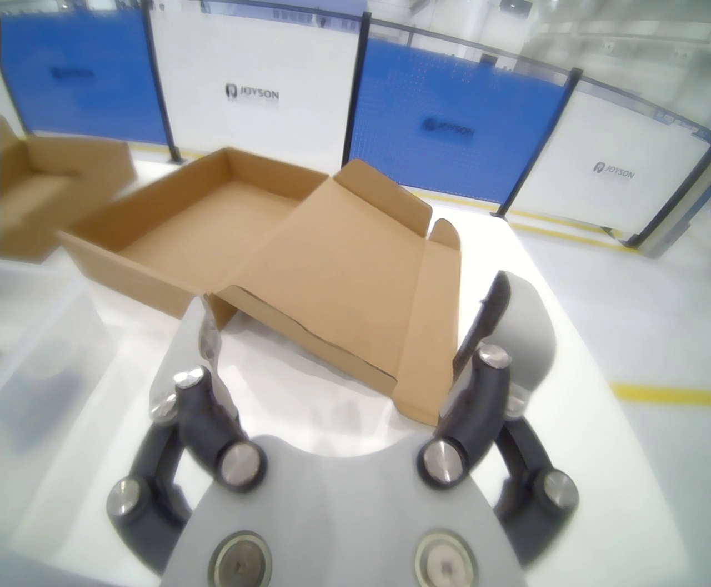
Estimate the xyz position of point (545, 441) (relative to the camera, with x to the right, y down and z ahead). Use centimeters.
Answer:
(20.9, 16.5, 26.5)

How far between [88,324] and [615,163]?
336.7 centimetres

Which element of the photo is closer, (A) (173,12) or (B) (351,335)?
(B) (351,335)

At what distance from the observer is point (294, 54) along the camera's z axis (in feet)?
5.76

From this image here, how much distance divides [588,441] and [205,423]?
15.23 inches

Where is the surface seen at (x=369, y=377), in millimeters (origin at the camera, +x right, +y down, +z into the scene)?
(20, 88, 250)

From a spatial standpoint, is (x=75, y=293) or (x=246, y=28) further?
(x=246, y=28)

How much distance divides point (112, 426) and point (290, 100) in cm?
230.2

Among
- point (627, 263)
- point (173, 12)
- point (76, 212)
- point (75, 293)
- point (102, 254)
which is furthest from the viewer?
point (627, 263)

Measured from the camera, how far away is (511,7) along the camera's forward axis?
1499 mm

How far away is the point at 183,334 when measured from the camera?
0.307ft

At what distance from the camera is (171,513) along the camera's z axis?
0.210ft

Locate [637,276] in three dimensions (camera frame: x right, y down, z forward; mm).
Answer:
(2652, -68, 2233)

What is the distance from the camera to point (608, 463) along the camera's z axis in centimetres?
25.4

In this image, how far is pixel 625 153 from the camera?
6.721 feet

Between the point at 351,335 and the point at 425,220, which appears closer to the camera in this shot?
the point at 351,335

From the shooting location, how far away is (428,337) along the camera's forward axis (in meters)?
0.33

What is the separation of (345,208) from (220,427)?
403mm

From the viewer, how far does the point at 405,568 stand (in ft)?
0.14

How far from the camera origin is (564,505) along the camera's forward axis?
0.190 ft

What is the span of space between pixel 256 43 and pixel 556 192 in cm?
273.8

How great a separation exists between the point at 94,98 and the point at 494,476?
3293 mm

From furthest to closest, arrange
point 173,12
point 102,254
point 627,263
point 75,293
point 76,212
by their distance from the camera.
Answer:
point 627,263 > point 173,12 > point 76,212 > point 102,254 > point 75,293
